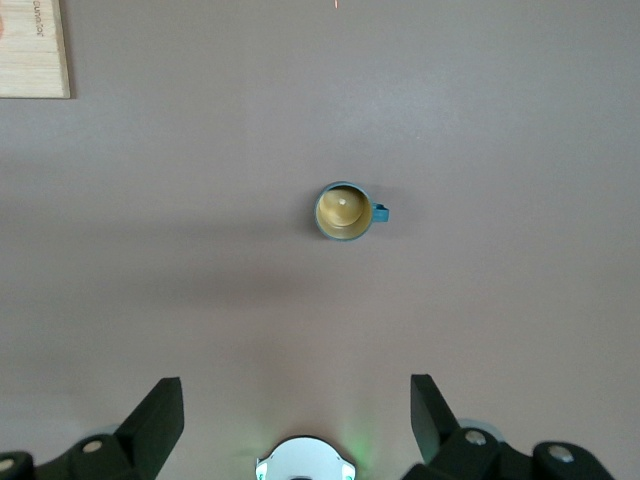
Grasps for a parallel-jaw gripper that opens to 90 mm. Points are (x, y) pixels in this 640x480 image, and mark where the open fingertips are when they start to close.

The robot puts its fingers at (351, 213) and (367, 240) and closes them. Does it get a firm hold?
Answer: Yes

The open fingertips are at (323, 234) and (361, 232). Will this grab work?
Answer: No

